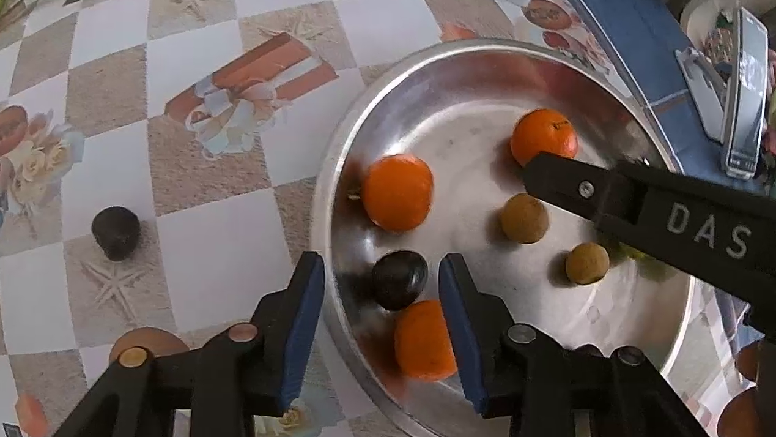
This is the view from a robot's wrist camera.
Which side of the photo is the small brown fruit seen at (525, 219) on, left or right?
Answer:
right
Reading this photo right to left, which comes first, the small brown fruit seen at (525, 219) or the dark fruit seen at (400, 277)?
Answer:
the small brown fruit
